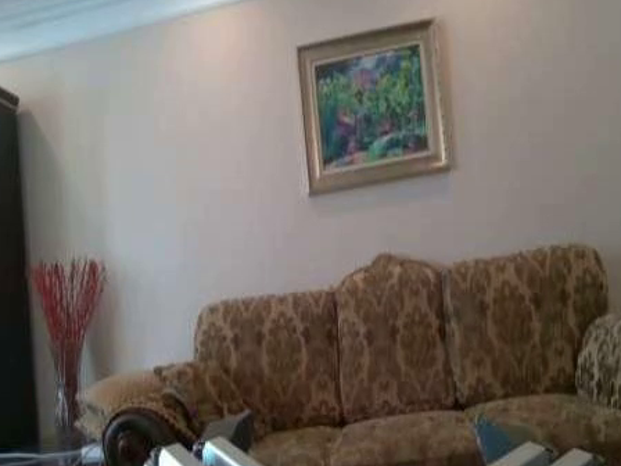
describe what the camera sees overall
A patterned brown and beige sofa stands against a pale wall with a framed, colourful painting hanging above it. To the left there's a vase of red sticks or stems, with a tall dark piece at the left edge. Parts of the gripper poke in along the bottom of the view.
Quick sanity check: pixel column 137, row 99 more than 1.2 m out from the camera? (yes/no)
Yes.
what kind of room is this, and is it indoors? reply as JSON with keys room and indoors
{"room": "living room", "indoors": true}
Tell me the distance between the camera and pixel column 514, row 261.
Roughly 2.1 m.
what depth is the framed painting at column 373, row 106 at
Roughly 2.6 m.
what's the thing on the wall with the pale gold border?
It's a framed painting with lots of green in it.
